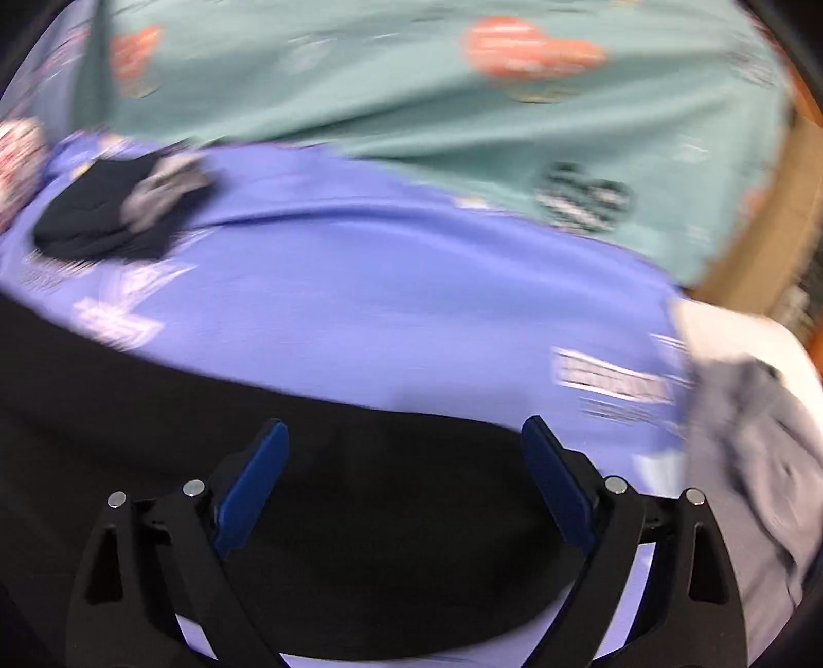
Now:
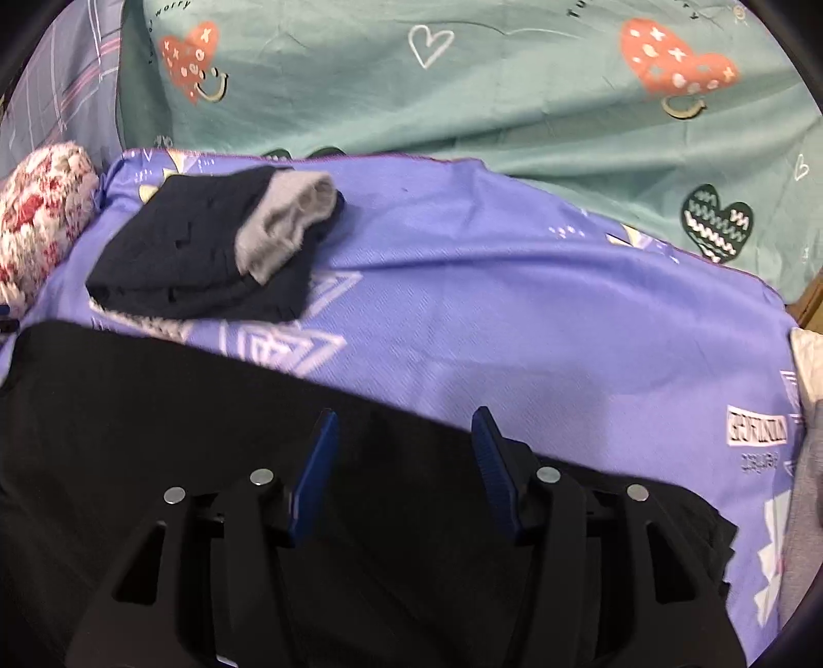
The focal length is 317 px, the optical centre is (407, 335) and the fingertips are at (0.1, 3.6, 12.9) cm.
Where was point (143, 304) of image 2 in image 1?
[67, 247]
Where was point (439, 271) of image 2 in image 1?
[273, 224]
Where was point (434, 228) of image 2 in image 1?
[275, 194]
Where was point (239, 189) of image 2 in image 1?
[135, 170]
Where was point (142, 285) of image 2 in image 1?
[66, 235]
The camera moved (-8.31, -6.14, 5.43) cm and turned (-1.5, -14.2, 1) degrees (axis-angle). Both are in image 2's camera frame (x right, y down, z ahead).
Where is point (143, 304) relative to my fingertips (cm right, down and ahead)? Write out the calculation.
Same point in image 1: (67, 247)
Lens distortion: too large to triangulate
Depth ≈ 18.0 cm
Right of the camera ≈ -20.3 cm
Down from the camera ≈ -2.4 cm
From the fingertips = (right, down, depth) - fingertips = (-20.3, -2.4, 18.0) - (0.1, 3.6, 12.9) = (-20.4, -6.0, 5.1) cm
Is that point where the fingertips would close? no
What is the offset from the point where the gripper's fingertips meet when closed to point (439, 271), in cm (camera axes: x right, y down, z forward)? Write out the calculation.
Same point in image 1: (273, 224)
Lens distortion: too large to triangulate
Depth ≈ 22.6 cm
Right of the camera = (x - centre x) · depth / focal length = (439 - 407) · 22.6 / 317 = 2.3 cm
Down from the camera = (y - centre y) · depth / focal length = (271 - 335) · 22.6 / 317 = -4.6 cm
From the fingertips = (right, down, depth) - fingertips = (2.3, -4.6, 22.6) - (0.1, 3.6, 12.9) = (2.2, -8.2, 9.7) cm
Is that point where the fingertips would close? no
